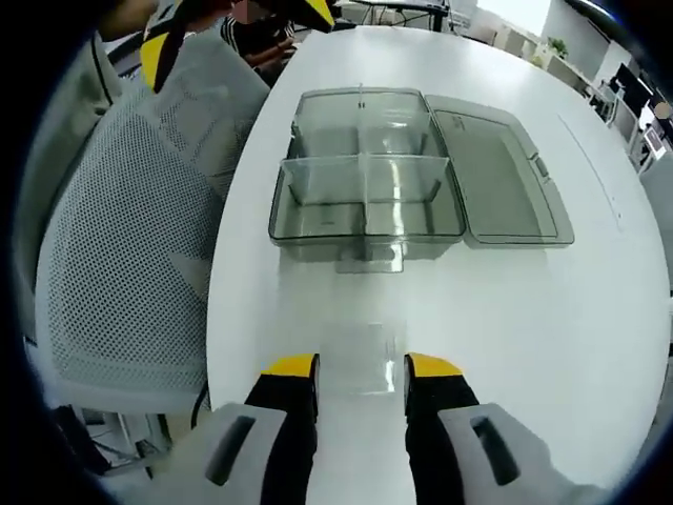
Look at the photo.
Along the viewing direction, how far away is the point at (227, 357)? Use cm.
Its depth is about 14.3 cm.

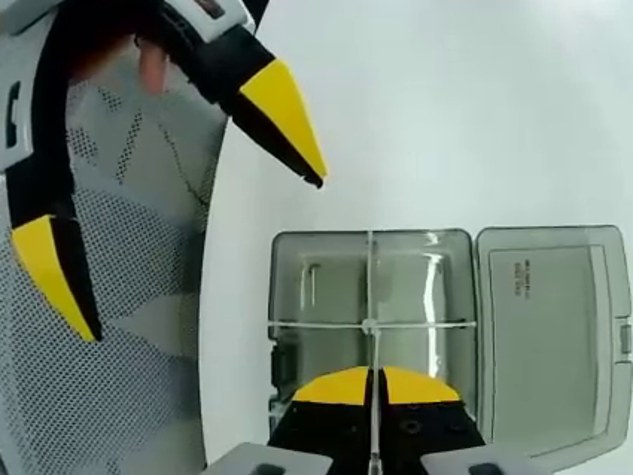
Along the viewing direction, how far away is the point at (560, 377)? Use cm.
Its depth is about 15.0 cm.

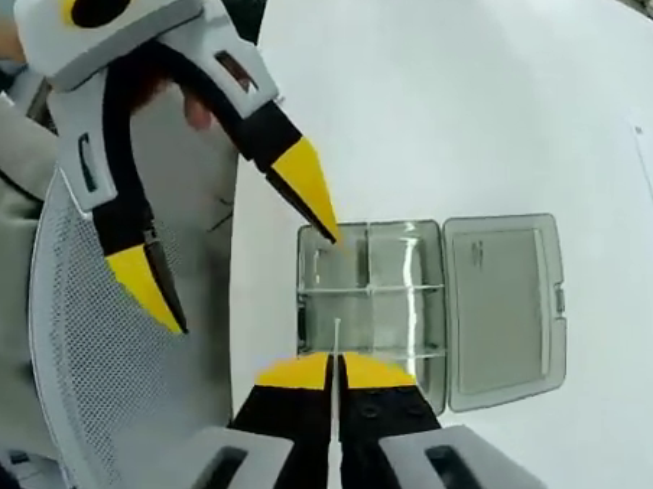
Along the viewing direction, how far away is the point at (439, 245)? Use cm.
Its depth is about 24.1 cm.

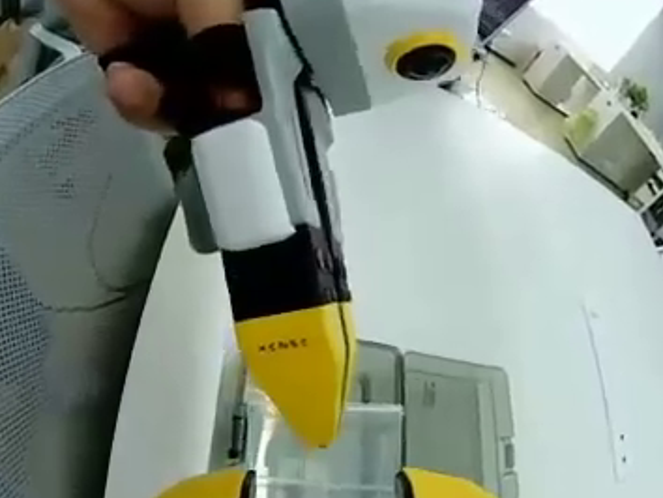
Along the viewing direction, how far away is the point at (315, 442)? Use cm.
Its depth is about 11.2 cm.

